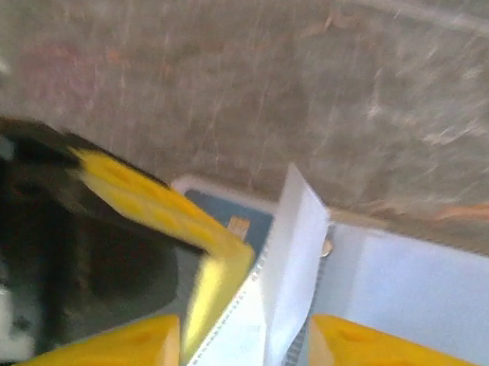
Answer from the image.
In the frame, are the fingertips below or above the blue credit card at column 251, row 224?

below

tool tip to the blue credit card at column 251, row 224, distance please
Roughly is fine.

~7 cm

